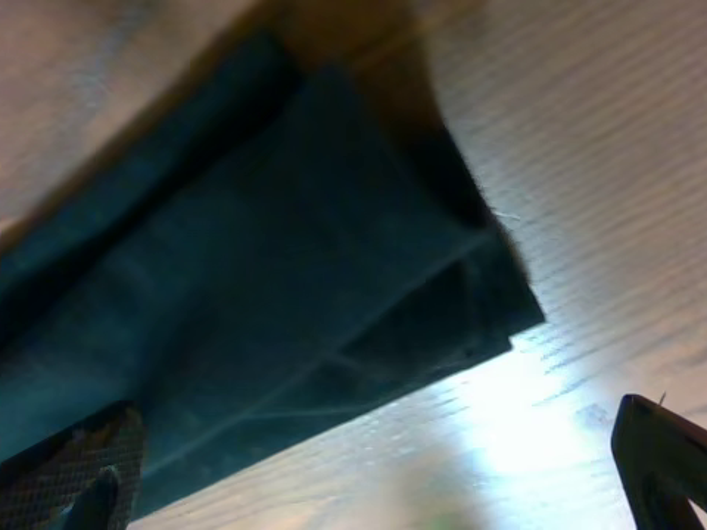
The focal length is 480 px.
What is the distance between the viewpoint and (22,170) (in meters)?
0.140

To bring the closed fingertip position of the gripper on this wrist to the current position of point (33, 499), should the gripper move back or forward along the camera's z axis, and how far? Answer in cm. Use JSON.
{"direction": "back", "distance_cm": 2.5}

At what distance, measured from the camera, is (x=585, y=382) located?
0.204m

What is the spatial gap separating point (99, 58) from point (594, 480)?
0.288 metres

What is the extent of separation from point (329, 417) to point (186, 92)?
14.0 cm

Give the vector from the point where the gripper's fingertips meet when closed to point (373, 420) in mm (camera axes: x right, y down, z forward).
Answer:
(5, 34, 117)

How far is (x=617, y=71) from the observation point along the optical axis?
0.129 metres

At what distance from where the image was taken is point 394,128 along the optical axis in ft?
0.449

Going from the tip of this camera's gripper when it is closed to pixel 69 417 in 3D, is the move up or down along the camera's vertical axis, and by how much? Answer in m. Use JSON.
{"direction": "down", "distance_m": 0.021}

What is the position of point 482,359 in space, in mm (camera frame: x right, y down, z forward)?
(52, 38, 191)

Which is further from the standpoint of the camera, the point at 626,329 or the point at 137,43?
the point at 626,329

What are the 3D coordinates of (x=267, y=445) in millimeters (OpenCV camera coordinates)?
(-38, 80, 215)

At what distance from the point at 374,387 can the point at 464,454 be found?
7.4 cm

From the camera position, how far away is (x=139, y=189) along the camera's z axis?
142 millimetres

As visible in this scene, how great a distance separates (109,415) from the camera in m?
0.088

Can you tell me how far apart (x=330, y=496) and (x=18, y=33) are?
22.8 cm

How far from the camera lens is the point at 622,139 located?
14.1 centimetres

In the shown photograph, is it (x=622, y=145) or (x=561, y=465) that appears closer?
(x=622, y=145)

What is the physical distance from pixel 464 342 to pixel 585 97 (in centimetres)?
9.2

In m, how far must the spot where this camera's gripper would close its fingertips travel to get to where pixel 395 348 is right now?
0.078

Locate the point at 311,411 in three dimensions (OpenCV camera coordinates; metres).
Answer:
(-0.017, 0.060, 0.197)

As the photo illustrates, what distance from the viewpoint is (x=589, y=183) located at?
5.86 inches

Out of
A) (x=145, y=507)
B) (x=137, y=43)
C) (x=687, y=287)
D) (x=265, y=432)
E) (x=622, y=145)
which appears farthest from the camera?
(x=145, y=507)

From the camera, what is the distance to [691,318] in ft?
0.607

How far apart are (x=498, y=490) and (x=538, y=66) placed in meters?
0.216

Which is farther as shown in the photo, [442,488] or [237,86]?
[442,488]

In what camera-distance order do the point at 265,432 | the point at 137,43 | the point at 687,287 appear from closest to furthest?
the point at 137,43 < the point at 687,287 < the point at 265,432
